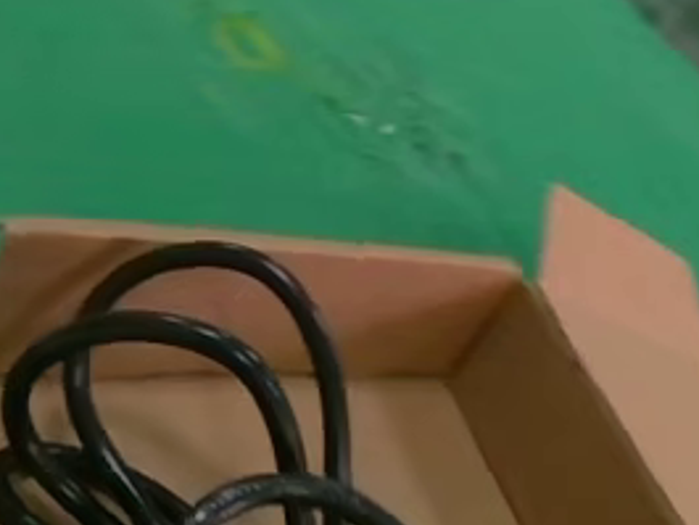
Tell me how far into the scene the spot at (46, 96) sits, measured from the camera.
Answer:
388 mm
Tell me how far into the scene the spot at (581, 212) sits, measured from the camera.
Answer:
400 mm
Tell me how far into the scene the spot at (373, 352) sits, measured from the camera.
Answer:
348 mm
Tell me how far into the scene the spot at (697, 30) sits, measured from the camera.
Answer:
3859 mm
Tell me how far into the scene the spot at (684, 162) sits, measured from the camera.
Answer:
635 mm
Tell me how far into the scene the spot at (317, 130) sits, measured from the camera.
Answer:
463 mm
